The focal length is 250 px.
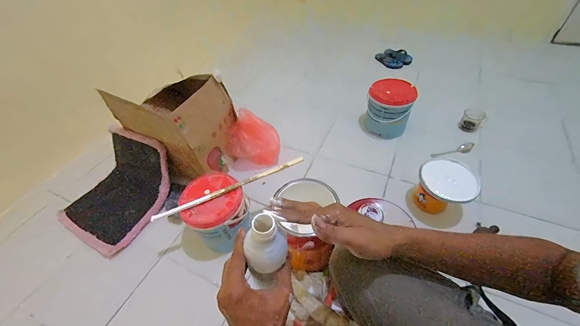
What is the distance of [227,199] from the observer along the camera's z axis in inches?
29.09

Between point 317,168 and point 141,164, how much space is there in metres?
0.73

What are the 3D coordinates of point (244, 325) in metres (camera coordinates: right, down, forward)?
(-0.058, 0.204, 0.312)

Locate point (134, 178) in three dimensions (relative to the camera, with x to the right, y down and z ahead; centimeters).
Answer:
(-62.2, 6.2, 98.9)

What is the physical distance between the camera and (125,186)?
98.4cm

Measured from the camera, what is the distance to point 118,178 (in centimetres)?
101.4

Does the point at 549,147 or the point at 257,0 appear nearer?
the point at 257,0

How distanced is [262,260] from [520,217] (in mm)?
966

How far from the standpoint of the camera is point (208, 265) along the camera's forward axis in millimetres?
847

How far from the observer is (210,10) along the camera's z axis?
939 millimetres

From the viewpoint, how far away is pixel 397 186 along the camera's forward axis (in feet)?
3.21

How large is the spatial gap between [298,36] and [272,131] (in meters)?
0.43

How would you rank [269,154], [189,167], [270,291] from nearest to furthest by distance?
[270,291]
[189,167]
[269,154]

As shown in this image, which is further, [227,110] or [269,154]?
[269,154]

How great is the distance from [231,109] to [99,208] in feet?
2.07

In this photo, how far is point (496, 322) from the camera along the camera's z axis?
375 millimetres

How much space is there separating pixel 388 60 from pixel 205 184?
144.8cm

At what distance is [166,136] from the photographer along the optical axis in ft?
2.74

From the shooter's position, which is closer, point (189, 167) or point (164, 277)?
point (164, 277)

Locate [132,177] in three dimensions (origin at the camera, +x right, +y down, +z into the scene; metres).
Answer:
(-0.633, 0.057, 0.992)

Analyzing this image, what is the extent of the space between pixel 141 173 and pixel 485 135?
154.6 centimetres

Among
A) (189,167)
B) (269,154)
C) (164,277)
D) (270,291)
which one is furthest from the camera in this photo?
(269,154)

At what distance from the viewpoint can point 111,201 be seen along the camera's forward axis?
3.152ft
